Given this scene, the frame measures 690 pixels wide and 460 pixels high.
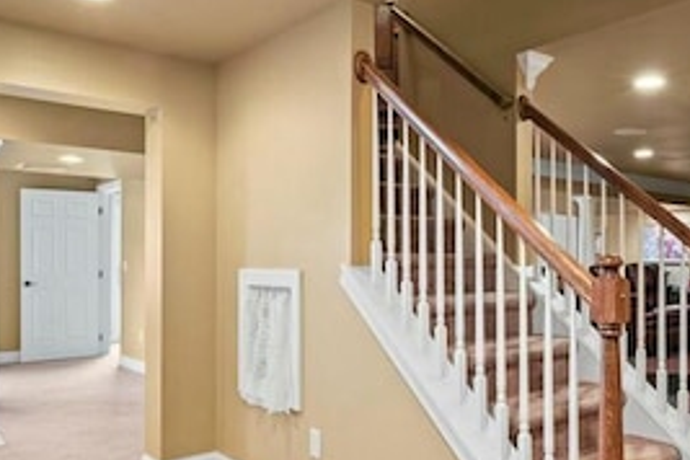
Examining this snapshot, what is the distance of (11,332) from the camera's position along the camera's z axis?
8451mm

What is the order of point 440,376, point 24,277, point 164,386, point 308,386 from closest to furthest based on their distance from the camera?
point 440,376 → point 308,386 → point 164,386 → point 24,277

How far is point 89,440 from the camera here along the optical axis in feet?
15.6

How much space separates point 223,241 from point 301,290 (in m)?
0.92

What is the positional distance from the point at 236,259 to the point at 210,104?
918 millimetres

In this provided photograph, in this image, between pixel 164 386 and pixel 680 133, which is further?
pixel 680 133

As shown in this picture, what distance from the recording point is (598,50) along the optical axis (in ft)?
12.4

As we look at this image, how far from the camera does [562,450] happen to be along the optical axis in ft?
8.03

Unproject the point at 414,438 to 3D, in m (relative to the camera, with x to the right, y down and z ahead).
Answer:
(0.27, 0.78, 2.42)

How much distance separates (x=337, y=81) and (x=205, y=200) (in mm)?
1315

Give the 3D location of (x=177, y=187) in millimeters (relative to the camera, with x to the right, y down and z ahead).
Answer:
(-888, -225, 3831)

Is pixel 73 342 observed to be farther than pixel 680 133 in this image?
Yes

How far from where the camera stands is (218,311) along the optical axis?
3.88 metres

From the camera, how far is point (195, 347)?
3.84 meters

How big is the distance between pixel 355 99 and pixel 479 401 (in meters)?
1.39

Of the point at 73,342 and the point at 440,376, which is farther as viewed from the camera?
the point at 73,342

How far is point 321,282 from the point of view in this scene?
2.97 metres

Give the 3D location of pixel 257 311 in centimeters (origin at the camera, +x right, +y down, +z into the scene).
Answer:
(-41, 42, 339)

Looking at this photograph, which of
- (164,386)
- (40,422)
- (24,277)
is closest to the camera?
(164,386)

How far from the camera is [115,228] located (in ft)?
30.0

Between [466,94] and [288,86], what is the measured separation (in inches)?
46.3

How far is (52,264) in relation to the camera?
8724mm

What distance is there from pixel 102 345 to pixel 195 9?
6947 millimetres
